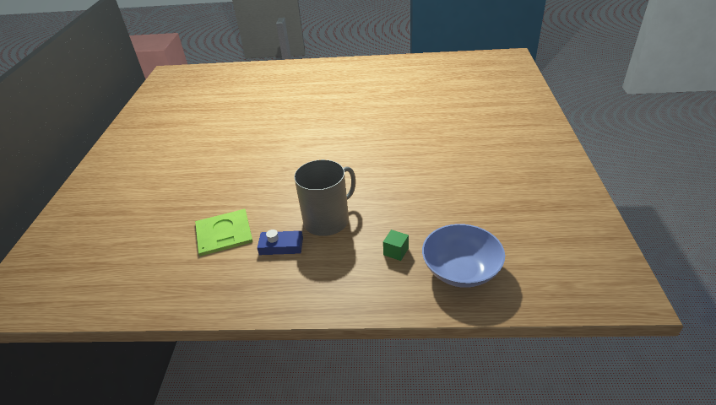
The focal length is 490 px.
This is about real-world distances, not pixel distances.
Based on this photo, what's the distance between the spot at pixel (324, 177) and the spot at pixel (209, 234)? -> 26cm
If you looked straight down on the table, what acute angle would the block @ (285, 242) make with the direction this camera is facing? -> 86°
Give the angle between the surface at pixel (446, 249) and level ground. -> 40°
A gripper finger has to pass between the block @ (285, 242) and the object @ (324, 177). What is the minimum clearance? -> 2cm
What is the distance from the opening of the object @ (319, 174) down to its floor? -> 11cm
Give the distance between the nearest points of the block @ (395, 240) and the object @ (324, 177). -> 11cm
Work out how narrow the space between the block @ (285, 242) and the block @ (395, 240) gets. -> 16cm
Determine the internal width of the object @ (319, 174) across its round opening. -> 10cm
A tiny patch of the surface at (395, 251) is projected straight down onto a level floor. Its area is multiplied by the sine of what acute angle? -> 1°
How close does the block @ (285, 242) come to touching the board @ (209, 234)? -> 2cm
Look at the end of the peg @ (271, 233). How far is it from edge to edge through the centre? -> 2cm
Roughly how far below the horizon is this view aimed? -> 40°
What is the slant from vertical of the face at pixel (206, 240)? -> 90°
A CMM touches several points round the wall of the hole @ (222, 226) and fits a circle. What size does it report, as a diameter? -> 4cm
